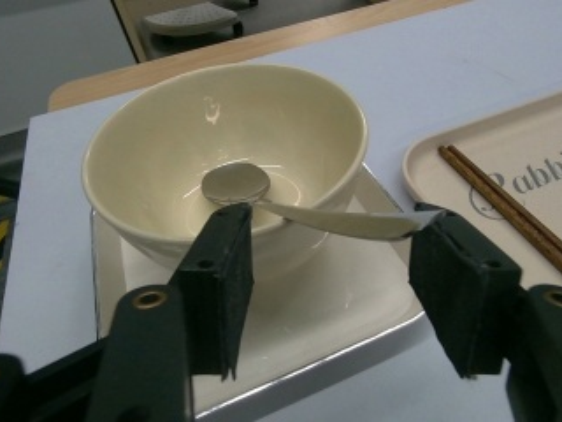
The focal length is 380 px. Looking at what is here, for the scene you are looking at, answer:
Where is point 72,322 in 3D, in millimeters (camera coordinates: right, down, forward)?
(-102, 55, 189)

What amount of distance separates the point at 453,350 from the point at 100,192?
0.139 metres

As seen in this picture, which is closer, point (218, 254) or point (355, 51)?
point (218, 254)

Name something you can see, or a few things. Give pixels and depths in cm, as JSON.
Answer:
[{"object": "cream bowl", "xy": [223, 148], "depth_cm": 22.3}, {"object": "square plate", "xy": [334, 317], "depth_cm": 17.4}]

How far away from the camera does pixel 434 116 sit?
26.8 cm

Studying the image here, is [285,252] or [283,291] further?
[283,291]

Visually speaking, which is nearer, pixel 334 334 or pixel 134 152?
pixel 334 334

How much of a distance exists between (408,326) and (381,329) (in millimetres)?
12

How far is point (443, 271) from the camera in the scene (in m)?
0.082

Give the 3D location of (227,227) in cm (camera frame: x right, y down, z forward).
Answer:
(-1.3, 0.4, 9.0)

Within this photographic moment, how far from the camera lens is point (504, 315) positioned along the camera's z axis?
7.0cm

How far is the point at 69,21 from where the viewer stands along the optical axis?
113.0 cm

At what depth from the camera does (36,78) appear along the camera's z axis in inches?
47.22

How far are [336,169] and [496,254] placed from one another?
0.120 metres

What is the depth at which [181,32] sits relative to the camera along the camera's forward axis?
5.266 feet

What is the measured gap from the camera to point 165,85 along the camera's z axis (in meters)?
0.197

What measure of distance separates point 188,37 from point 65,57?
66.2cm

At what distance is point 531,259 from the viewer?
0.182m
